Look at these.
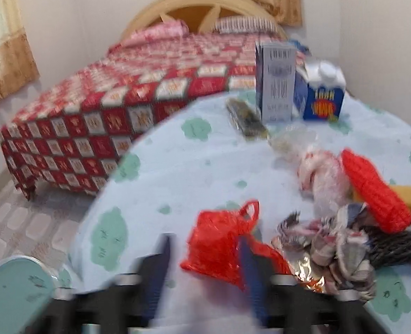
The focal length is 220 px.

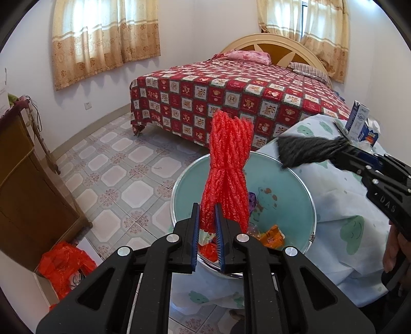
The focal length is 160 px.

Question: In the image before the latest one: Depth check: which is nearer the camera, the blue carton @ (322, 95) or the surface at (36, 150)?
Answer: the blue carton @ (322, 95)

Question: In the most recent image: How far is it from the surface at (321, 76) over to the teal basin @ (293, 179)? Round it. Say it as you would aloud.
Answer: two hundred twenty-five centimetres

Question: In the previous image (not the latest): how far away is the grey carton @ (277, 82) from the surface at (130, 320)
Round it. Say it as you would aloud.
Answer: thirty-three centimetres

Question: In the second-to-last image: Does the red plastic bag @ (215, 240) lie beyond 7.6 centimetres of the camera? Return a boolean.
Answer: true

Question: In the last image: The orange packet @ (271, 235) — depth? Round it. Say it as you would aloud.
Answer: twenty-five centimetres

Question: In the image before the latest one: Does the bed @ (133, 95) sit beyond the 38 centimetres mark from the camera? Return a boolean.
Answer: true

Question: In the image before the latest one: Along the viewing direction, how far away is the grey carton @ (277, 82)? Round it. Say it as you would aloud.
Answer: thirty centimetres

